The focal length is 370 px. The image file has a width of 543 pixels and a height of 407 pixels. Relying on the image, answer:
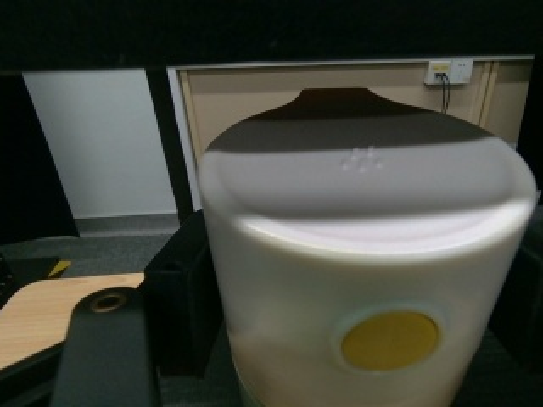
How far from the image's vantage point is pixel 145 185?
1625mm

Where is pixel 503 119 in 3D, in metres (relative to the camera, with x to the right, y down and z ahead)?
(0.978, -0.356, 1.465)

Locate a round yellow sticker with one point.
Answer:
(387,340)

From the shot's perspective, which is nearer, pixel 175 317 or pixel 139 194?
pixel 175 317

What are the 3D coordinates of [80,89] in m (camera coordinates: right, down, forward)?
(-0.701, -0.424, 1.426)

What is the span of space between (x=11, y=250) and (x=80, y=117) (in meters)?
0.629

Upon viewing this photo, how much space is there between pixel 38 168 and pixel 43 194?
0.327 feet

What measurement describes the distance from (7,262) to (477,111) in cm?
198.6

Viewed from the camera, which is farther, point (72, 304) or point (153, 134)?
point (153, 134)

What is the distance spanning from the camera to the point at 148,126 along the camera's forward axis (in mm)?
1508

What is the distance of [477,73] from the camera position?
1382mm

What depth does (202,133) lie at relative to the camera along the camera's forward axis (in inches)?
60.86

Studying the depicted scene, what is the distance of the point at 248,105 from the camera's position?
1503 millimetres

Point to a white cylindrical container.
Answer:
[365,280]

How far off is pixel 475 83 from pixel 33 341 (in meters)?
1.589

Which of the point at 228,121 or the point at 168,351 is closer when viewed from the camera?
the point at 168,351

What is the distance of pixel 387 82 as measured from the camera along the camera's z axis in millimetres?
1433

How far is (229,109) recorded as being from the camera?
4.942 feet

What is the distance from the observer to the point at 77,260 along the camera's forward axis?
1.552 meters
